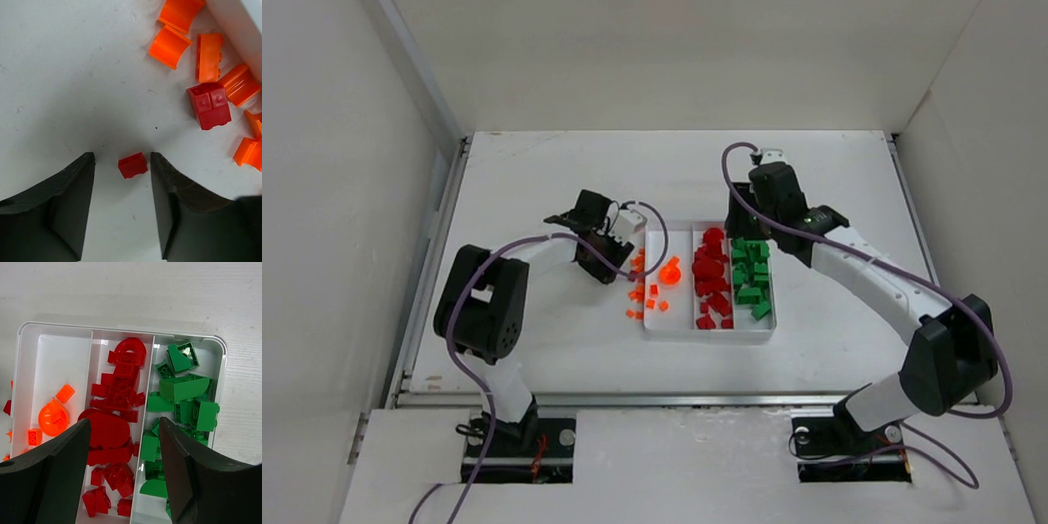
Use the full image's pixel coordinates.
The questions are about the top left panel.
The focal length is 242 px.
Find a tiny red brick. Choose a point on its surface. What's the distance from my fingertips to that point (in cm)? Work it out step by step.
Where the fingertips would meet: pixel (120, 157), depth ≈ 14.9 cm
Tiny red brick: pixel (133, 164), depth ≈ 14.5 cm
Ahead = object depth − fingertip depth = 14.5 − 14.9 = -0.4 cm
Right of the fingertips ≈ 0.8 cm
Down from the fingertips ≈ 0.4 cm
Distance = √(ahead² + right² + down²) = √((-0.4)² + 0.8² + 0.4²) = 1.0 cm
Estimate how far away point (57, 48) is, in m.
0.123
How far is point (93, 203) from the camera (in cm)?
16.6
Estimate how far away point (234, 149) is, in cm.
14.7
